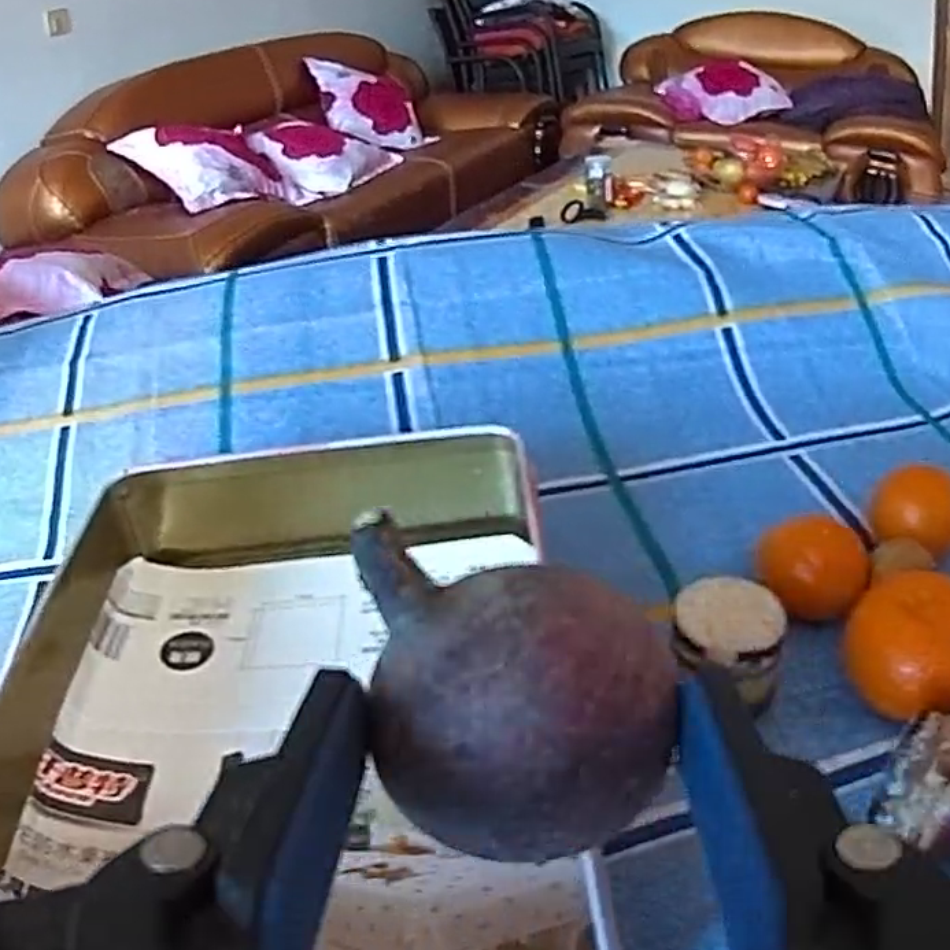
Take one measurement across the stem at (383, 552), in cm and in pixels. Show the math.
Actual size ~ 1.8 cm
Opposite edges: (362, 514), (420, 619)
Apparent size = sqrt((420 - 362)**2 + (619 - 514)**2) = 120 px
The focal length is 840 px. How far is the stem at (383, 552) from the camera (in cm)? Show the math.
Distance = focal length * actual size / apparent size = 840 * 1.8 / 120 = 12.6 cm
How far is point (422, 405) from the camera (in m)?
0.36
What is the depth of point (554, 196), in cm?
190.9
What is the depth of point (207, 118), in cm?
240.2
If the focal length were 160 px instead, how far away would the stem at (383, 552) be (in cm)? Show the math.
Distance = focal length * actual size / apparent size = 160 * 1.8 / 120 = 2.4 cm
